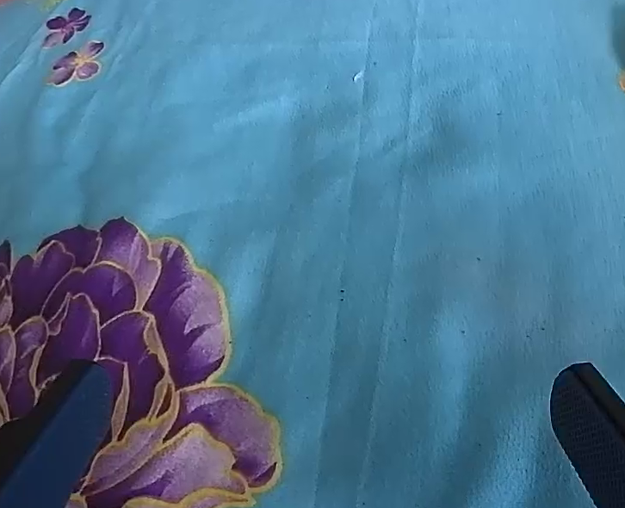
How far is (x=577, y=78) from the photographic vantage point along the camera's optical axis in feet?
0.672

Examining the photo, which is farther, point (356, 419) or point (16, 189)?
point (16, 189)

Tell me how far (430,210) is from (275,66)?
11.7 centimetres

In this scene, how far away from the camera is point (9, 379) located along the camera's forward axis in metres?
0.181

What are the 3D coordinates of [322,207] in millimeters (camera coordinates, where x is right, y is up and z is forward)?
(4, 17, 196)

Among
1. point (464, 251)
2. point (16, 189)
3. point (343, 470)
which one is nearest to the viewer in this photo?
point (343, 470)

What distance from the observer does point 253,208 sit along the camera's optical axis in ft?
0.666

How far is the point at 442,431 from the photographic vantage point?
142mm

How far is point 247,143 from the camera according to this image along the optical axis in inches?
8.84

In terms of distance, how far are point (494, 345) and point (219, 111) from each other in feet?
0.535

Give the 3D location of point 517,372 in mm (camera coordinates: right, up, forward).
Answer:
(60, -36, 146)

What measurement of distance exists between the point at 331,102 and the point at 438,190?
0.069 meters

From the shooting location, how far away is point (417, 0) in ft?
0.841

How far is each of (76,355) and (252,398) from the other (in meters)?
0.072

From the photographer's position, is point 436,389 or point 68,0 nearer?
point 436,389

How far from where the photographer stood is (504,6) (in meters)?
0.240

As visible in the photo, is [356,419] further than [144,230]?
No

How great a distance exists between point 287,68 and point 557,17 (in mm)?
141

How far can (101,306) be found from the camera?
0.625ft

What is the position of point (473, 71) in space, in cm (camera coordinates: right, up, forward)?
(7.2, 8.2, 22.0)

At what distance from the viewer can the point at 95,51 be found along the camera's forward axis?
0.985 ft

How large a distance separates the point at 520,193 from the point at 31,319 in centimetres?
19.6

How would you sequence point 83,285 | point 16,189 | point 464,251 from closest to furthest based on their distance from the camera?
point 464,251, point 83,285, point 16,189
